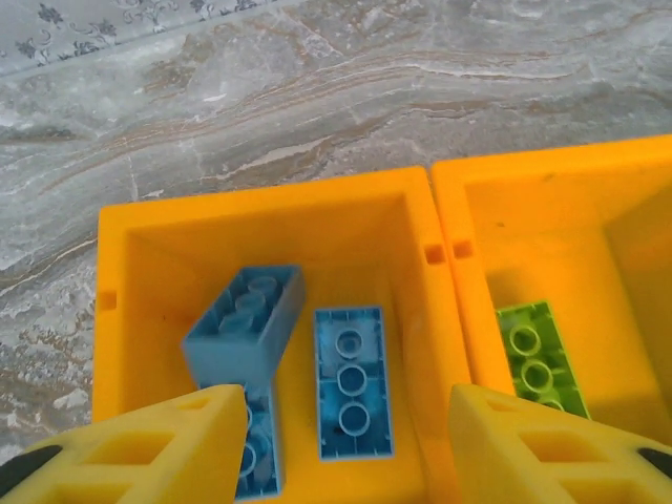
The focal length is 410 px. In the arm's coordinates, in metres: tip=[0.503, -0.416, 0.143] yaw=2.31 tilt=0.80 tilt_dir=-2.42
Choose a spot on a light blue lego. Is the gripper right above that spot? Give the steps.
Light blue lego: pixel (353, 398)
Going straight down, the gripper lands at: (344, 406)
Error right in the picture ~ 0.004 m
Error up in the picture ~ 0.003 m
Picture right, in the arm's axes = (cos(yaw), sin(yaw)) = (cos(2.31), sin(2.31)) = (-0.674, 0.739)
Picture up, in the arm's axes = (-sin(yaw), cos(yaw)) = (-0.739, -0.674)
Move = error right * picture right + error up * picture up = 0.004 * (-0.674, 0.739) + 0.003 * (-0.739, -0.674) = (-0.005, 0.001) m
Goal = tip + move = (0.503, -0.416) + (-0.005, 0.001) = (0.498, -0.415) m
Distance to move = sqrt((-0.005)**2 + 0.001**2) = 0.005 m
Lined up (within 0.02 m)? 0.005 < 0.02, so yes
